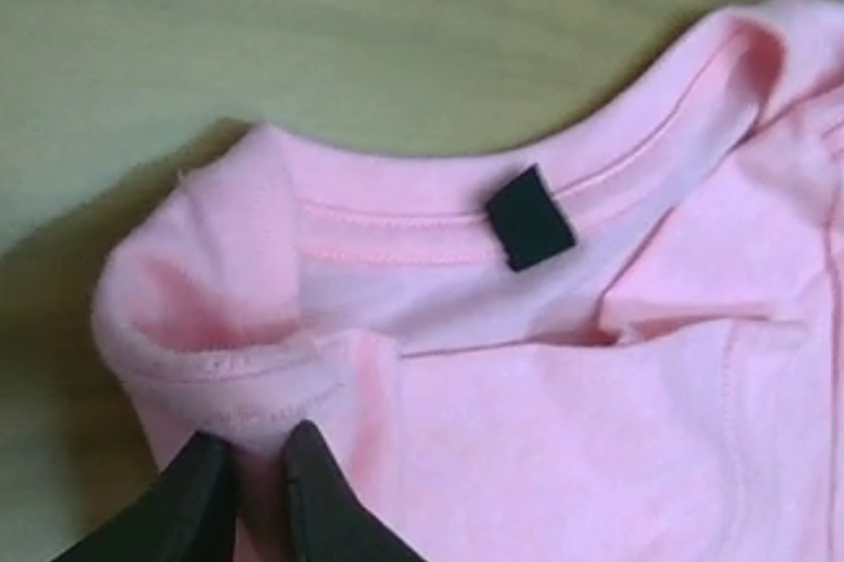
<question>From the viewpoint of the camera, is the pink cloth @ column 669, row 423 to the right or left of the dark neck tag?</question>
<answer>right</answer>
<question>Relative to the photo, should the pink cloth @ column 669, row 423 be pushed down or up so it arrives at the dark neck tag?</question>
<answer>up</answer>
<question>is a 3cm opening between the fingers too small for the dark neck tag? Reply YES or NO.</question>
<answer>NO</answer>
